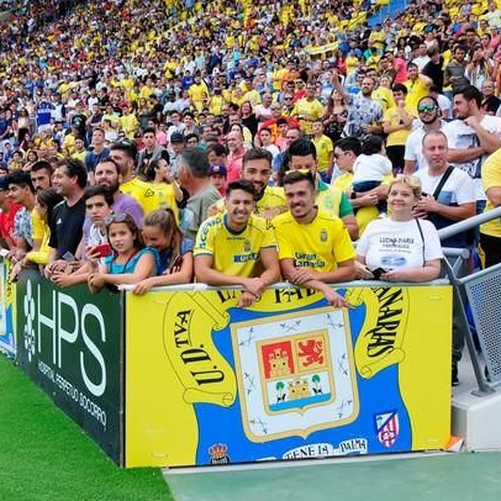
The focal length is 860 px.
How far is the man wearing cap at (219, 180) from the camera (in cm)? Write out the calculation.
Edges: (221, 165), (221, 196)
Actual size ~ 30.1 cm
Size in pixels = 196 - 165 = 31 px
Distance = focal length * actual size / size in pixels = 860 * 30.1 / 31 = 835.0 cm
